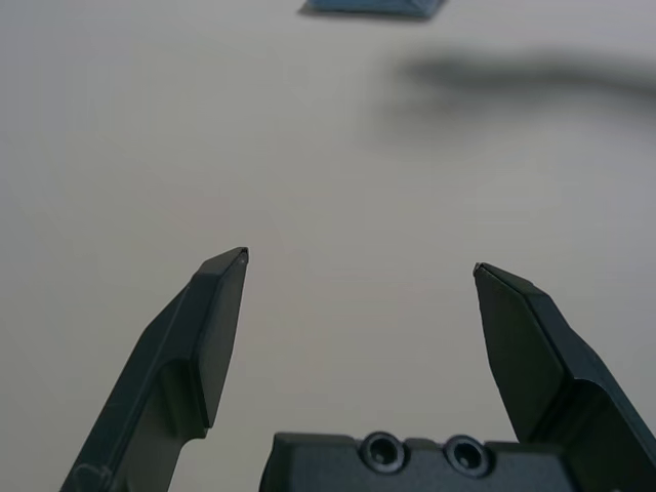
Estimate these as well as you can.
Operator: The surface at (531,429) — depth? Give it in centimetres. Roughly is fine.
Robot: 9 cm
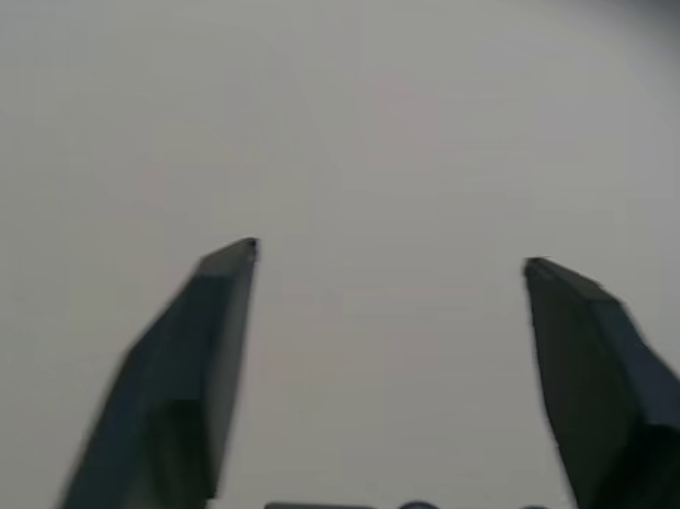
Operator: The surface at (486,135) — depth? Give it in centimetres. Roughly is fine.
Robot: 30 cm
